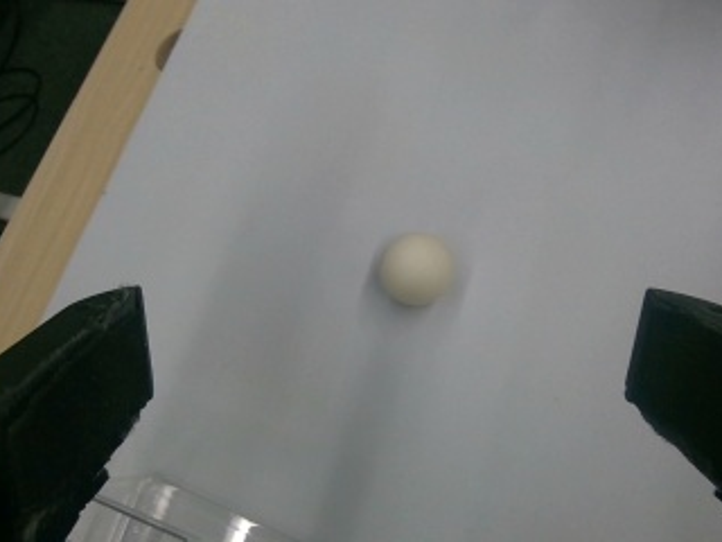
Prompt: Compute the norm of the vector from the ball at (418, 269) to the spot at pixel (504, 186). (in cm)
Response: 9.0

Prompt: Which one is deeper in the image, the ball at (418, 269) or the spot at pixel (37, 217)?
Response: spot at pixel (37, 217)

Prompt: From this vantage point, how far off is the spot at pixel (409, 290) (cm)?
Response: 26.0

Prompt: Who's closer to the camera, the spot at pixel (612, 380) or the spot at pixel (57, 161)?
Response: spot at pixel (612, 380)

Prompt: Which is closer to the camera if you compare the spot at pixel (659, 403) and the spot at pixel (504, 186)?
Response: spot at pixel (659, 403)

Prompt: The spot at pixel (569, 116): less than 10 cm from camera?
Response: no

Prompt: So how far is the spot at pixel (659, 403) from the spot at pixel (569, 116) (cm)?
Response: 27.9

